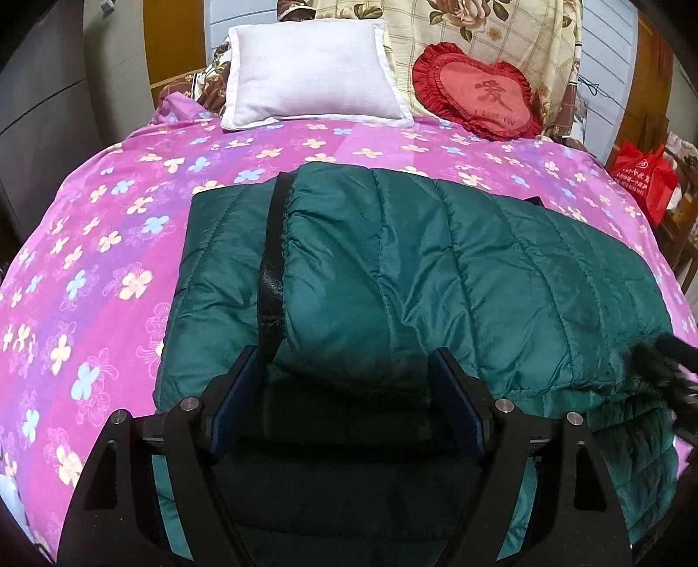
Q1. Estimate the distance from the camera to the point at x=560, y=193. Use inches.
A1. 14.5 in or so.

Q2. Estimate the distance from the camera to the point at x=211, y=117. Use inches.
A2. 21.0 in or so.

Q3. Estimate the distance from the camera to the point at x=324, y=66. Use inches.
A3. 17.4 in or so.

Q4. Estimate the distance from the camera to the dark green quilted puffer jacket at x=414, y=270. Use inches.
A4. 4.7 in or so.

Q5. Estimate the distance from the camera to the point at x=470, y=448. Use inches.
A5. 2.5 in or so.

Q6. Estimate the distance from the camera to the point at x=394, y=311. Use inches.
A6. 4.3 in or so.

